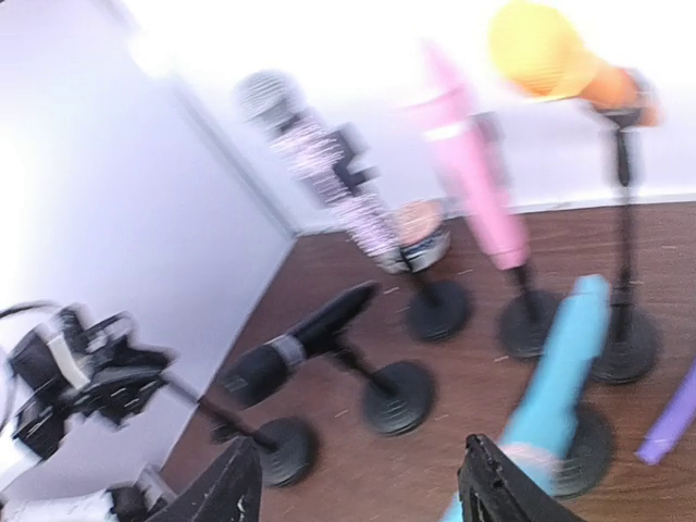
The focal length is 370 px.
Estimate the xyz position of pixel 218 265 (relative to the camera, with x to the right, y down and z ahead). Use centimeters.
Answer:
(-32.7, 1.8, 85.3)

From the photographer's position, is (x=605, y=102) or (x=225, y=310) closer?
(x=605, y=102)

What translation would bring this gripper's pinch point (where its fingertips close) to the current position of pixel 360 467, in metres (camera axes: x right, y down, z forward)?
(0.008, 0.233, 0.361)

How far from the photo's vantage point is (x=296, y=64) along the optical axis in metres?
0.605

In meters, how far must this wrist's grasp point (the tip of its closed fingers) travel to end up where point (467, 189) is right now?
0.211

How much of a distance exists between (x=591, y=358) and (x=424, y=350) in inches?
13.64

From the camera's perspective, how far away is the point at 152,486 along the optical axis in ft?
1.966

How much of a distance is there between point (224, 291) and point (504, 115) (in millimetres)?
721

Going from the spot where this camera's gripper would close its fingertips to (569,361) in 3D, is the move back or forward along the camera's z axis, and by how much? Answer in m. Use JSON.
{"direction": "forward", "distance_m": 0.105}

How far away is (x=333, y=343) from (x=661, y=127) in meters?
0.567

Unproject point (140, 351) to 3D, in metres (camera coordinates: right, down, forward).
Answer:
(-0.239, 0.105, 0.359)

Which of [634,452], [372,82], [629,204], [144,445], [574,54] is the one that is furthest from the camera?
[144,445]

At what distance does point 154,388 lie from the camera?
0.350m

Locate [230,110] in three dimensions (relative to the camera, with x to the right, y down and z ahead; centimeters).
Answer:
(-28.0, -33.6, 76.1)

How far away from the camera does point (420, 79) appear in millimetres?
189

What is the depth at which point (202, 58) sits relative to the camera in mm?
659

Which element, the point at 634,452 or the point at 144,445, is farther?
the point at 144,445

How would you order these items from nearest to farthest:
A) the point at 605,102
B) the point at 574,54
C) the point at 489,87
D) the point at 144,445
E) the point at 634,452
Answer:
the point at 574,54 < the point at 605,102 < the point at 634,452 < the point at 489,87 < the point at 144,445

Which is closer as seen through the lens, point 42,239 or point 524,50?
point 524,50

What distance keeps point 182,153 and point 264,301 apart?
1.316 ft

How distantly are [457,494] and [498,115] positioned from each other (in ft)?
1.796

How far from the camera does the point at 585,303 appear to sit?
232mm

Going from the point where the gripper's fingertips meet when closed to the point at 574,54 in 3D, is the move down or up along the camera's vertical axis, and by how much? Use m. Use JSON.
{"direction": "up", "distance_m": 0.139}

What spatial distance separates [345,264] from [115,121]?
59.9cm

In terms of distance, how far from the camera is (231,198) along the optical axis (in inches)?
34.93

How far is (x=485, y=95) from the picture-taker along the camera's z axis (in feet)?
1.691

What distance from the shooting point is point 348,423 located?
51.4 cm
